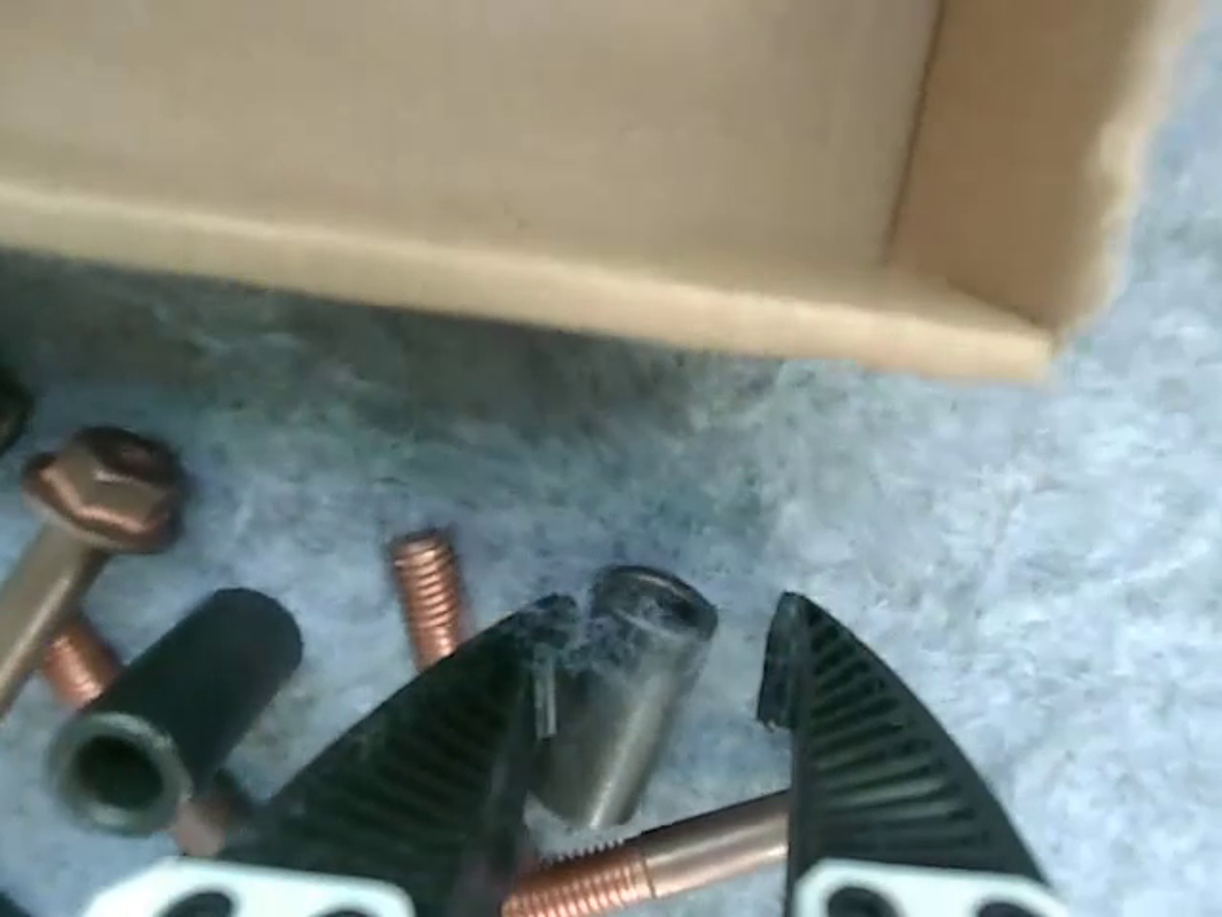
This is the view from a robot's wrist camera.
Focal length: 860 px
the depth at the hex-headed bolt (cm)? A rough figure will do. Return JSON.
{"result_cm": 11}
Could you tell me how long the black sleeve is in the real world (cm)? A rough figure will do. Return JSON.
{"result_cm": 4}
What's the camera's distance to the black sleeve (cm)? A rough figure will do. Return JSON.
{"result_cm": 11}
need width of the black sleeve
Report lengths in cm. A rough figure will do. Return JSON.
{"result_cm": 2}
